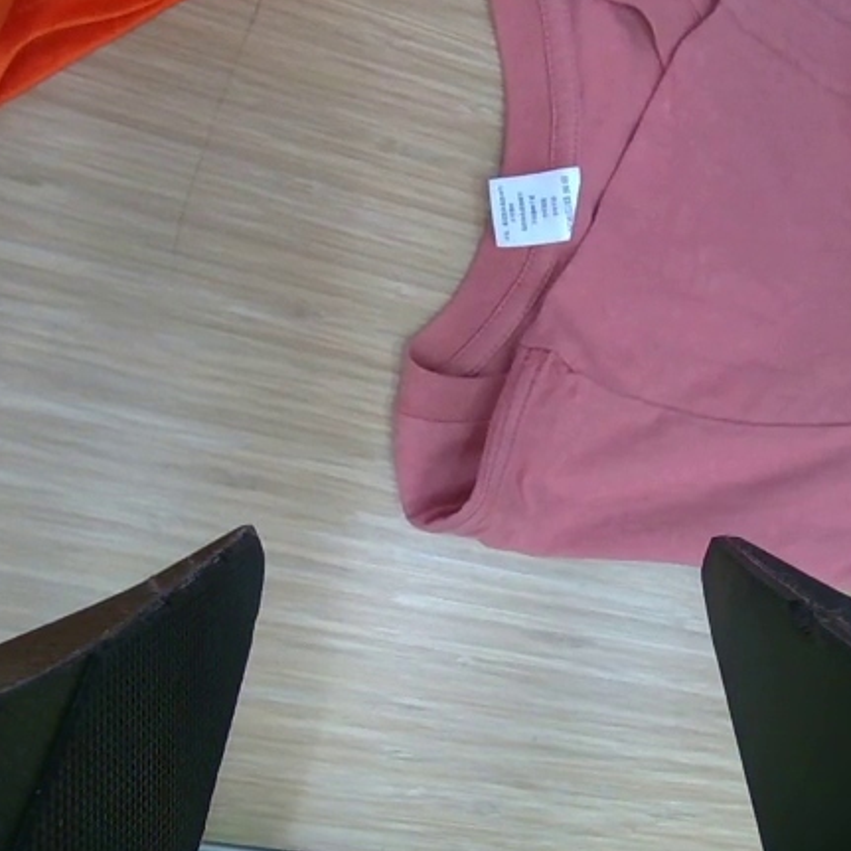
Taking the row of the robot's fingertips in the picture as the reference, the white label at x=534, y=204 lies above it.
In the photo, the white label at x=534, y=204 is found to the right of the gripper.
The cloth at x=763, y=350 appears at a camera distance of 32.6 centimetres.
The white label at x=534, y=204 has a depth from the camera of 29.1 centimetres.
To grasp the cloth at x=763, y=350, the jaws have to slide right.
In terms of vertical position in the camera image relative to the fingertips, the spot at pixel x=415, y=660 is further down.
